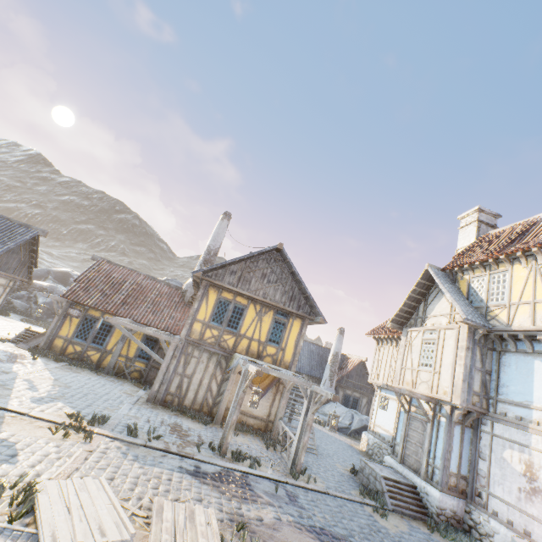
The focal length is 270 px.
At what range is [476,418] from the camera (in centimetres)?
1020

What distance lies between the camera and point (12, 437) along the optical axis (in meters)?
6.16

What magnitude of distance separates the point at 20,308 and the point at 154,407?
21.8m

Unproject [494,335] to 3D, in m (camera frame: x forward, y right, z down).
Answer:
(10.31, 8.52, 2.47)

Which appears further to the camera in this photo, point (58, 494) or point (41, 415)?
point (41, 415)

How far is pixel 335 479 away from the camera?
10.3 metres

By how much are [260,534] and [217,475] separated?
7.41ft

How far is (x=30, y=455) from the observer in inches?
227

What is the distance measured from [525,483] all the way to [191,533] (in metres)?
9.97

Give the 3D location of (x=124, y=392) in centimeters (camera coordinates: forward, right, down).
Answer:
(1208, -655, 542)

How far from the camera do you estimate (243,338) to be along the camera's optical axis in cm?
1343

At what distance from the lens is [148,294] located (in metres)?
16.8

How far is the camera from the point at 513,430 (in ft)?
29.6

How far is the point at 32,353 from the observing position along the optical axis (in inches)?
523

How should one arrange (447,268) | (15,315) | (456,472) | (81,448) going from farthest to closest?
(15,315) → (447,268) → (456,472) → (81,448)

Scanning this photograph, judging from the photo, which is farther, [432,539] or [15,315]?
[15,315]

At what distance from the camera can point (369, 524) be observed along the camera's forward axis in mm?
7734

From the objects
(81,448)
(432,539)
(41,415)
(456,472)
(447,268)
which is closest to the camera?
(81,448)

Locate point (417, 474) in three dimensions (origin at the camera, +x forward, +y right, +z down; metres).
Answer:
(10.65, 5.77, 8.00)

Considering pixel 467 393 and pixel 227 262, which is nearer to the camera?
pixel 467 393

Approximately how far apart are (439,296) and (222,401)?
11358 millimetres

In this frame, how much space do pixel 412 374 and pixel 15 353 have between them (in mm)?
18307

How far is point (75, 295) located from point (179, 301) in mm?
5417
